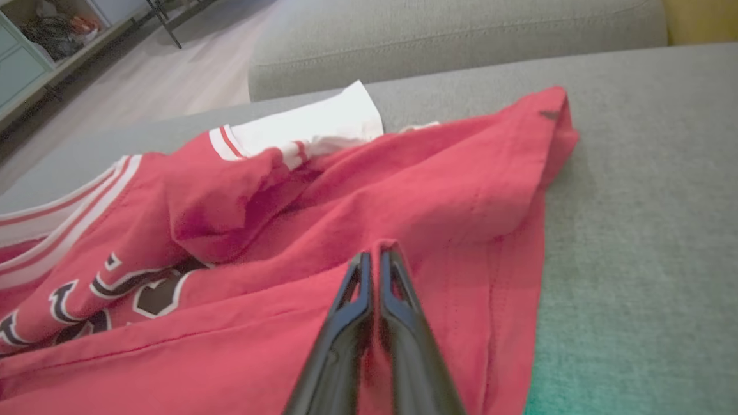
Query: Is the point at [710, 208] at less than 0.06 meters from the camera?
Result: no
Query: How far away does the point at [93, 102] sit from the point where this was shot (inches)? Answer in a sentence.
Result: Measured from the camera, the point at [93, 102] is 61.0 inches away.
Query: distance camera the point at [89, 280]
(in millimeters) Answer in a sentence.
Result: The point at [89, 280] sits 146 millimeters from the camera.
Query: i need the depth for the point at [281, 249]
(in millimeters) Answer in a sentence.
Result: Along the camera's viewing axis, the point at [281, 249] is 143 millimeters out.
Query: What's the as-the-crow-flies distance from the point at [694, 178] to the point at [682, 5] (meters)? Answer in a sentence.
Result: The Euclidean distance from the point at [694, 178] to the point at [682, 5] measures 0.305 meters.
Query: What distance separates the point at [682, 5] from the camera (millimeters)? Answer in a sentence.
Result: From where the picture was taken, the point at [682, 5] is about 300 millimeters away.
